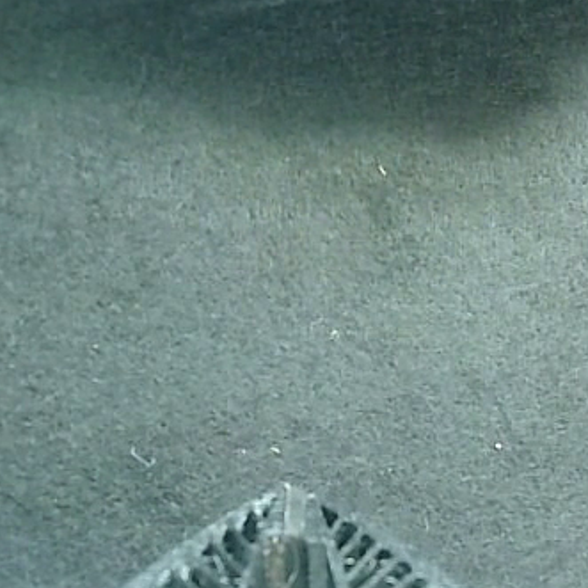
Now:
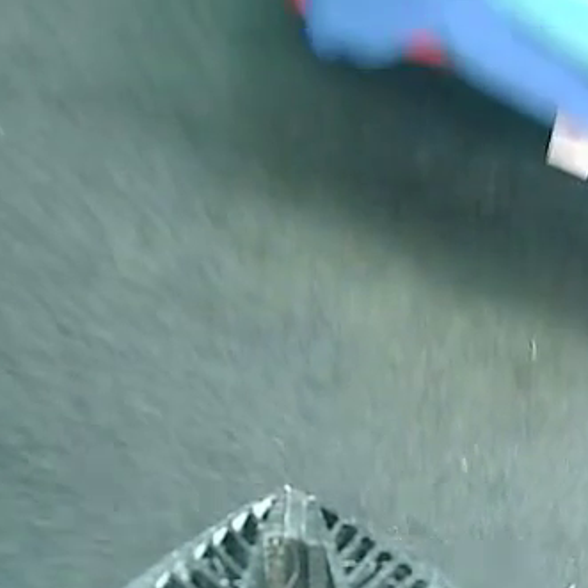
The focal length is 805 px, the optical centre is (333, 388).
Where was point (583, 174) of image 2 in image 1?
out of view
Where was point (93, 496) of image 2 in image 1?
out of view
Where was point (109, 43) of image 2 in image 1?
out of view
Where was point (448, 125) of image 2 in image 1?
out of view
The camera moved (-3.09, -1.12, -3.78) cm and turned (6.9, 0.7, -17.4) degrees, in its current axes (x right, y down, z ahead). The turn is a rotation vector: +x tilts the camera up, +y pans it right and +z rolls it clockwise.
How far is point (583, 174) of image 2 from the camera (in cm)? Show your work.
Match in image 1: out of view, so can't triangulate
Depth by eye ~ 24.0 cm
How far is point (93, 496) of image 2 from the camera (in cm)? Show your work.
Match in image 1: out of view, so can't triangulate
Depth by eye ~ 17.7 cm
